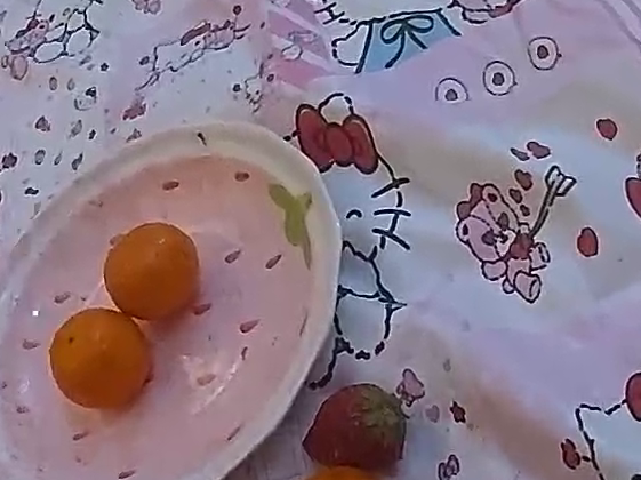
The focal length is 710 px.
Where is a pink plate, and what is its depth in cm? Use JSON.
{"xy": [259, 218], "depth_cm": 32.0}
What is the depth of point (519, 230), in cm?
25.3
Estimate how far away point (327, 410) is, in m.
0.24
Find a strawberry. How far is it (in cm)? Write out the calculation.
Pixel: (361, 425)
Edge pixels: (313, 420), (404, 432)
Span in pixels = √((404 - 313)² + (432 - 420)²) = 92 px
Real span ≈ 3.1 cm
Distance = focal length × real span / span in pixels = 710 × 3.1 / 92 = 23.9 cm
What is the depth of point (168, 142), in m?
0.35
